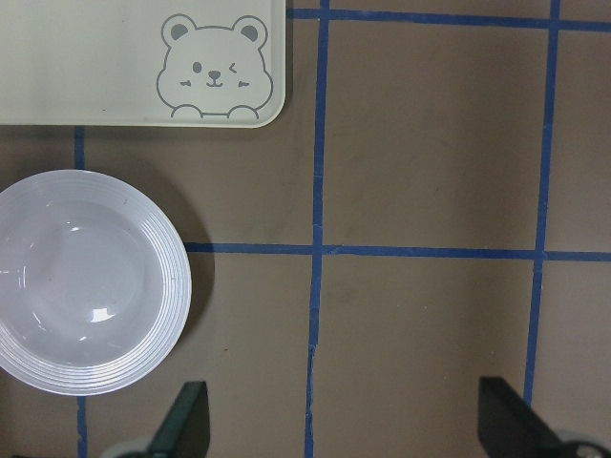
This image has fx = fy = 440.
Up-down offset from the TCP line to the tray at [109, 62], per the wrist camera? In centimetres, please. Reply in plain English. -> You need 19.1 centimeters up.
Relative to my gripper, is the tray at [109, 62] on the left or the right? Reply in plain English. -> left
Is the white round plate at [96, 274] less than 20 centimeters away from the gripper tips or not? -> Nope.
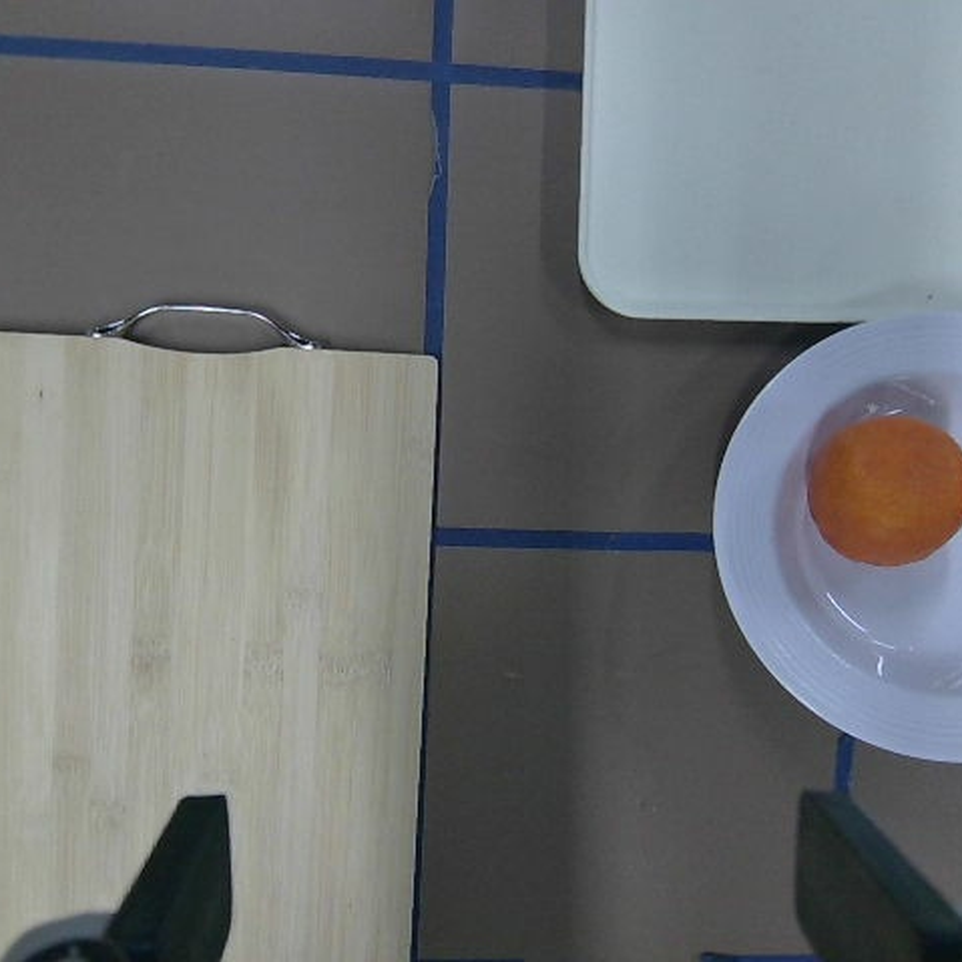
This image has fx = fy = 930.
Up-down offset from the TCP line to the orange at [890, 481], per the wrist camera? In centimetres, please. Reply in plain English. -> You need 2.4 centimeters up.
Relative to my gripper, is the bamboo cutting board at [189, 535] on the left or the right? Reply in plain English. -> left
Is the white round plate at [934, 659] less than 70 centimeters away from the gripper tips or not? -> Yep.
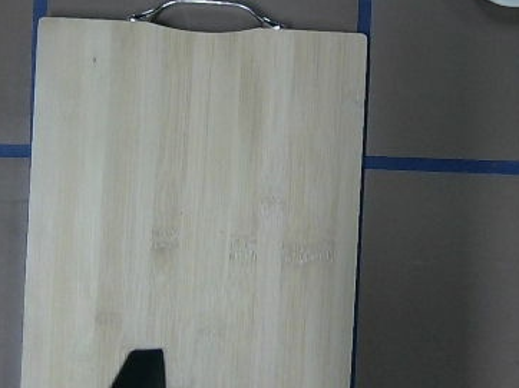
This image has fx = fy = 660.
Relative to my gripper, is the bamboo cutting board at [197, 173] on the left or the right? Reply in plain English. -> left
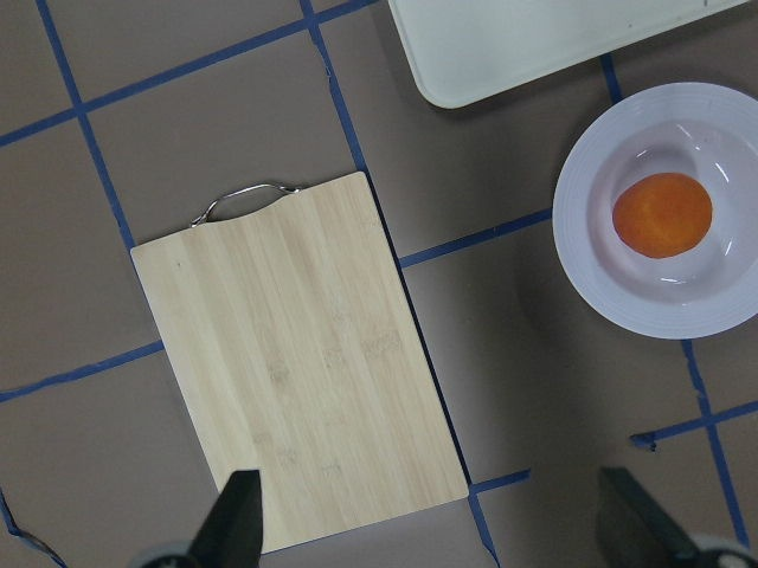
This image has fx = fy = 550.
Relative to my gripper, is the bamboo cutting board at [280, 304] on the left or the right? Reply in plain English. -> left
